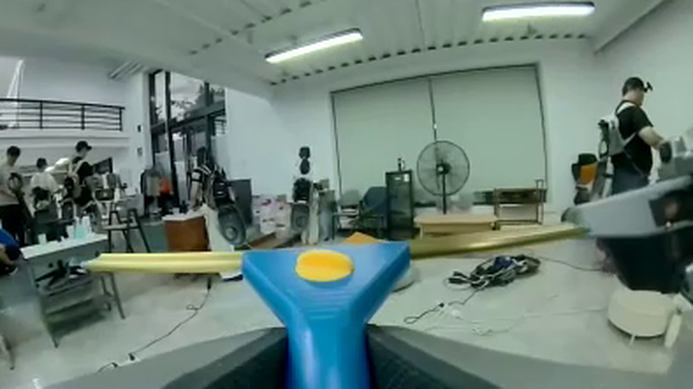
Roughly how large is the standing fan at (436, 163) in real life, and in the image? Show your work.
True size: about 84.2 cm
Opposite edges: (421, 149), (463, 188)
Size in the image = sqrt((463 - 421)^2 + (188 - 149)^2) = 57 px
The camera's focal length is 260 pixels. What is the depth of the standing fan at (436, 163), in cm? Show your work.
Distance = focal length * true size / size in the image = 260 * 84.2 / 57 = 384.1 cm
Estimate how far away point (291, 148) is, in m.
5.00
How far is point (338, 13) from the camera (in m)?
2.40
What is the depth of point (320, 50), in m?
3.60
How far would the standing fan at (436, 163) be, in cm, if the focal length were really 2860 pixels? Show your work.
Distance = focal length * true size / size in the image = 2860 * 84.2 / 57 = 4224.8 cm
